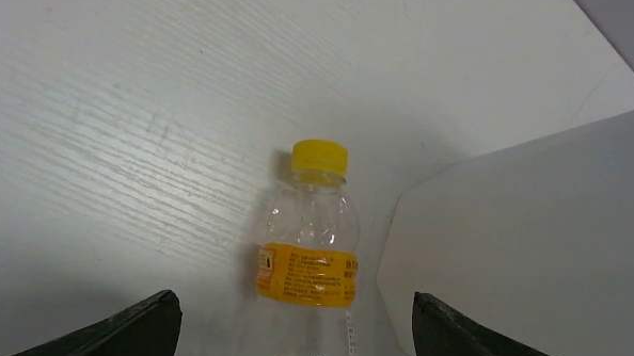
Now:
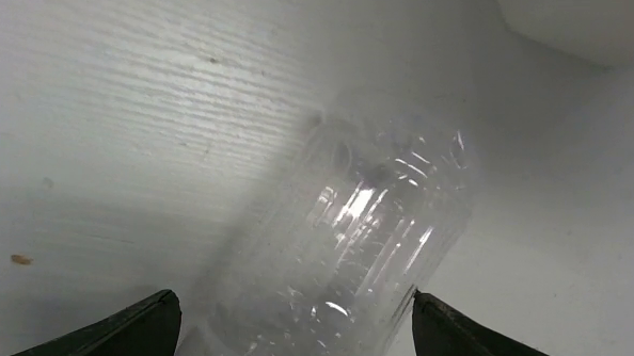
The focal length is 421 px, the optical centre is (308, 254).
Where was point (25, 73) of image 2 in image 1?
out of view
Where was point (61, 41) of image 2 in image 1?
out of view
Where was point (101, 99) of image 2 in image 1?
out of view
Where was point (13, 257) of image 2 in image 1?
out of view
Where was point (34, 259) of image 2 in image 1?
out of view
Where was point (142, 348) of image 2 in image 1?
on the gripper
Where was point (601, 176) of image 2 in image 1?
out of view
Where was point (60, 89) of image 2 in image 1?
out of view
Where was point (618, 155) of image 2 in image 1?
out of view
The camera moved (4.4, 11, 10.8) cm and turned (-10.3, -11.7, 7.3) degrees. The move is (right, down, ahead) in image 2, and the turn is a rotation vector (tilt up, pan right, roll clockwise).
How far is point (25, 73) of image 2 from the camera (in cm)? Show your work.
In image 1: out of view, so can't triangulate
Estimated depth ≈ 13.8 cm
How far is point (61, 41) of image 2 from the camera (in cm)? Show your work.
In image 1: out of view, so can't triangulate
Estimated depth ≈ 13.9 cm
